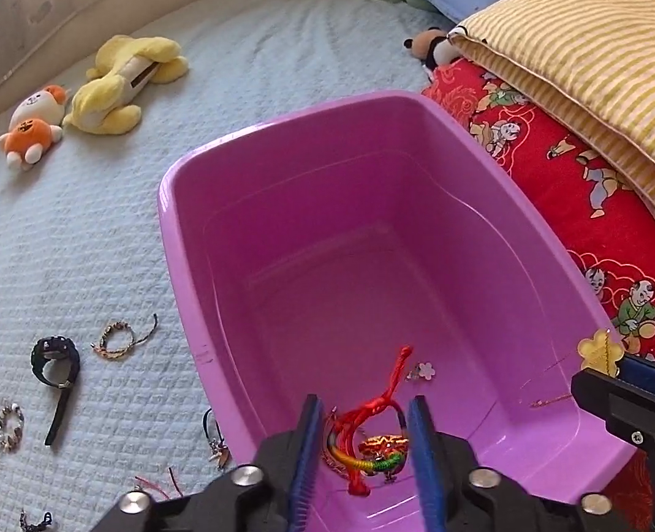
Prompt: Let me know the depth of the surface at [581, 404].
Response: 4.5 inches.

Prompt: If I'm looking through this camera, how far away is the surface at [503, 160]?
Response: 12.7 inches.

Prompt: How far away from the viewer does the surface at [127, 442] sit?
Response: 13.4 inches.

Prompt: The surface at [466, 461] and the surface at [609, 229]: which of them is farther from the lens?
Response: The surface at [609, 229].

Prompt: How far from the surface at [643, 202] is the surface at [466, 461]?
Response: 11.0 inches.

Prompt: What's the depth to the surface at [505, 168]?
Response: 12.6 inches.

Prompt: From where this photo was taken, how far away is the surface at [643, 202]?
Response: 8.7 inches.

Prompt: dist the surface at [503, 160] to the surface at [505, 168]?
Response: 0.4 inches.

